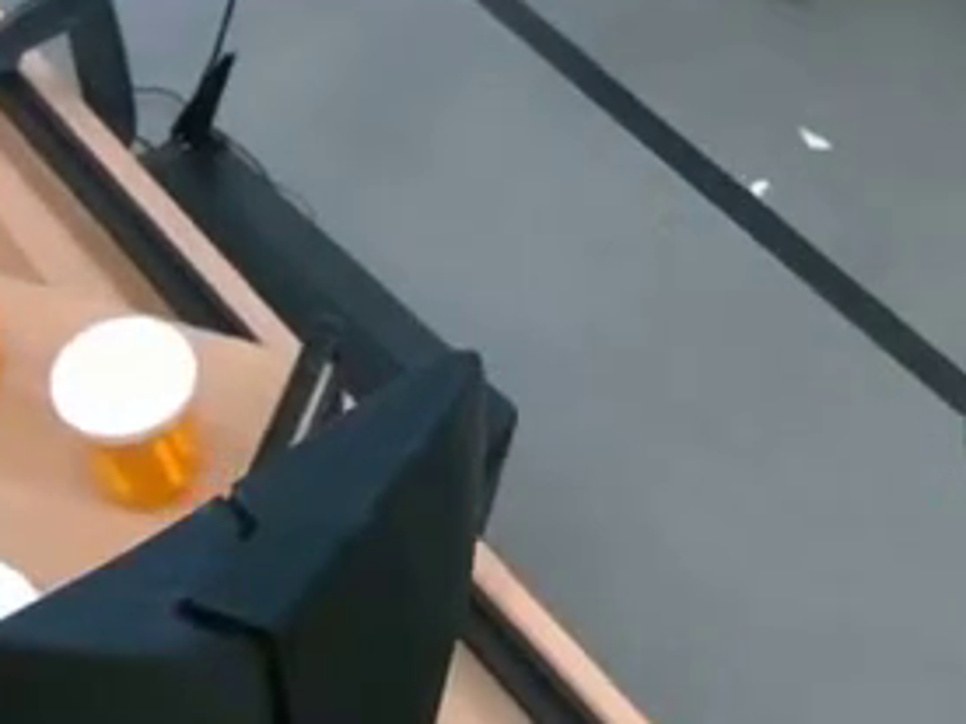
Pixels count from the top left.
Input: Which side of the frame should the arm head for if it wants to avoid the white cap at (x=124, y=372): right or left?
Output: right
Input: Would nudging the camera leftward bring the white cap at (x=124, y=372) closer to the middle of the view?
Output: yes
